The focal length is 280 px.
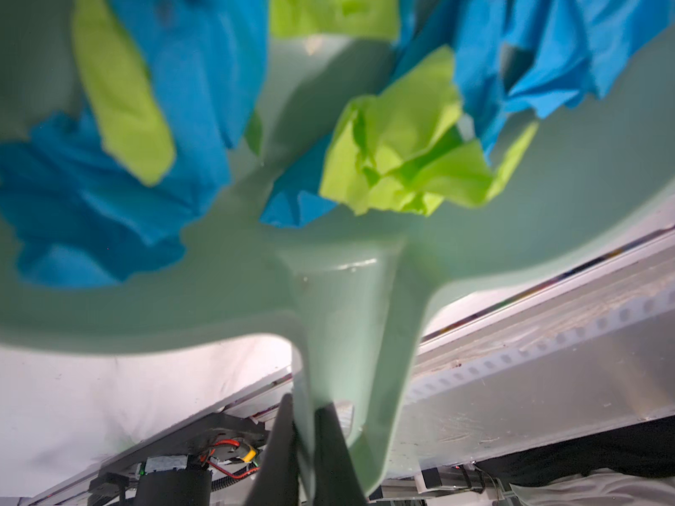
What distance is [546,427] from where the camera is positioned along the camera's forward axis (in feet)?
1.306

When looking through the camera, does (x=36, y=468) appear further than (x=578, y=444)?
No

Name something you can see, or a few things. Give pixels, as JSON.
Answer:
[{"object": "dustpan", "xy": [217, 270]}]

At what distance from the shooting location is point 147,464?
21.4 centimetres

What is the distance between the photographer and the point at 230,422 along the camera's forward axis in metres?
0.213

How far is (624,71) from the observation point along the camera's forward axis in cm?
7.1

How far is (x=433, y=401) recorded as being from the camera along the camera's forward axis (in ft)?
0.830

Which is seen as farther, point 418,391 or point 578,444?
point 578,444

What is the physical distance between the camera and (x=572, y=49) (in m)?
0.062

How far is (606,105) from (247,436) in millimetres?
259

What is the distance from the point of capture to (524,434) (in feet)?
1.348

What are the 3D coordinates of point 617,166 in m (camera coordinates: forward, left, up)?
(0.069, -0.061, 0.018)

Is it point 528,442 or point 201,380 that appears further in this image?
point 528,442

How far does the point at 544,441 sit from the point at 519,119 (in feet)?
1.883

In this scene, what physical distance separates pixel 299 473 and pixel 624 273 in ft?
0.565

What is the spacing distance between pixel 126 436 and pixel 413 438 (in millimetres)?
292

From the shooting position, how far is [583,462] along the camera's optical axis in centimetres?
75.1

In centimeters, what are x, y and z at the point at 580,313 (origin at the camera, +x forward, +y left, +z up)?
(17.0, -13.0, -3.0)
